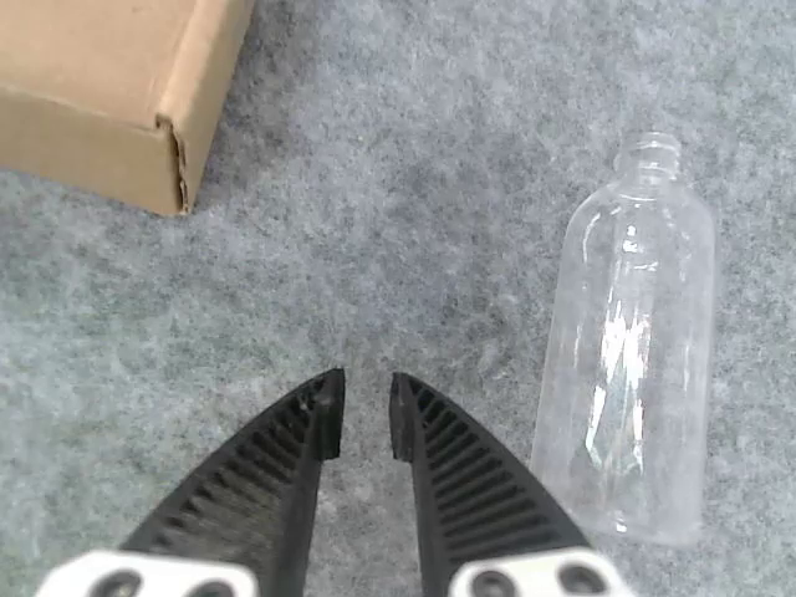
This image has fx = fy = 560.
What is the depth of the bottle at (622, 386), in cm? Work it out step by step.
Real size ~ 13.2 cm
Opposite edges: (612, 531), (642, 133)
Size in the image = sqrt((642 - 612)**2 + (531 - 133)**2) = 399 px
Depth = focal length * real size / size in the image = 560 * 13.2 / 399 = 18.5 cm
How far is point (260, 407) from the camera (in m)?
0.144
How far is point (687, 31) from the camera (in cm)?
21.5
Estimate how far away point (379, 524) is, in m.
0.148
